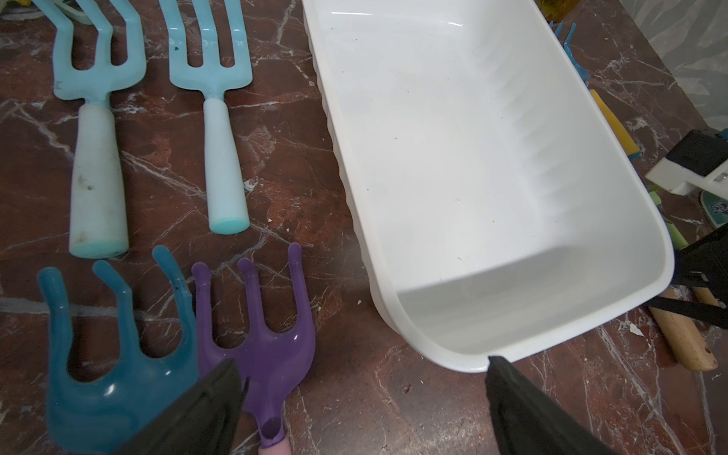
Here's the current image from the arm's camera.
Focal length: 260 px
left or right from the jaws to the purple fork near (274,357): left
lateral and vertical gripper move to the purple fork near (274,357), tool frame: 2.3 inches to the left, 2.3 inches down
